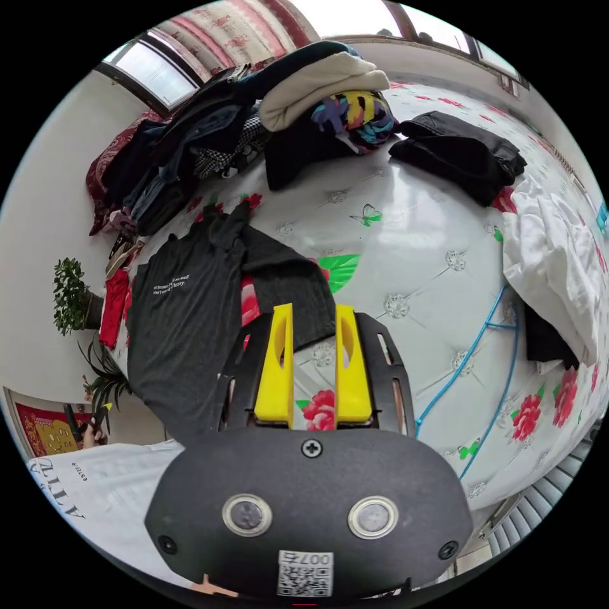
Need the closer of pixel (x=172, y=203) and pixel (x=445, y=397) to the camera.
pixel (x=445, y=397)
Report the point-to-point distance between pixel (x=388, y=246) and pixel (x=213, y=219). Give it in cm.
39.7
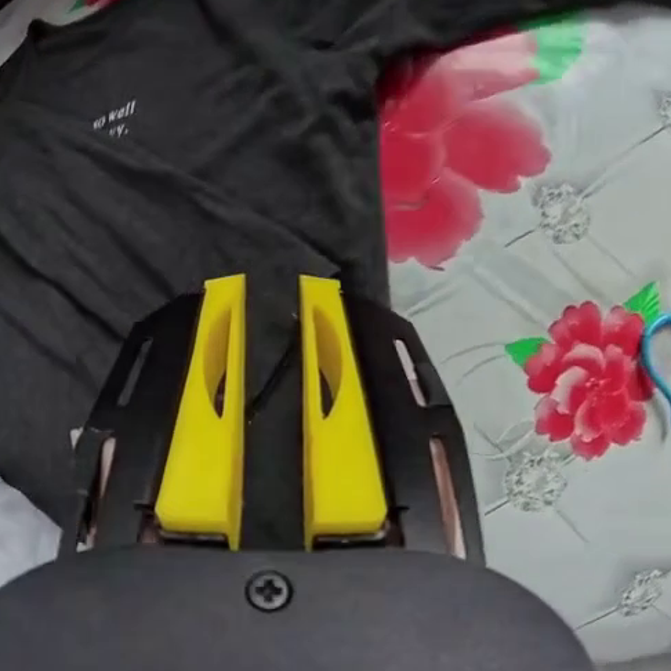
Need the closer of pixel (x=263, y=474) and pixel (x=0, y=87) to the camera.
pixel (x=263, y=474)
Report the point-to-point distance between pixel (x=0, y=87) and pixel (x=398, y=496). Give it in cm.
55.5
